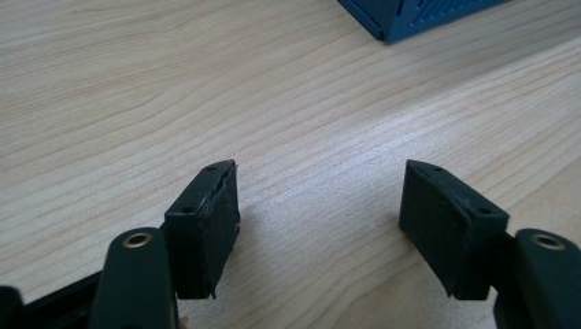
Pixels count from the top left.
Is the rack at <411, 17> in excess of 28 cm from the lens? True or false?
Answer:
false
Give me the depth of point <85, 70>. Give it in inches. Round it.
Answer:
6 in
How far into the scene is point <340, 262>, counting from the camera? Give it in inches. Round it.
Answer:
4 in
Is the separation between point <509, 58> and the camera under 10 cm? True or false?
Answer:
false
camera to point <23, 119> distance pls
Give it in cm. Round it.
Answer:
14 cm
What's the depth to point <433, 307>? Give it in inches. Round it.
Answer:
4 in
